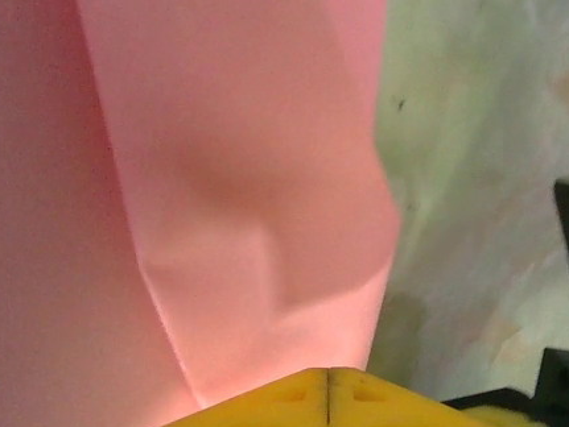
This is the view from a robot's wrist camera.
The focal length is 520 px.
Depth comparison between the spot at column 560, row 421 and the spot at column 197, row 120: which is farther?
The spot at column 560, row 421.
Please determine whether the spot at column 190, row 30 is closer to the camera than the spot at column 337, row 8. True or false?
True.
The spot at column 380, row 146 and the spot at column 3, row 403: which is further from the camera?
The spot at column 380, row 146.
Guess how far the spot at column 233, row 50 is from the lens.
9.2 cm.
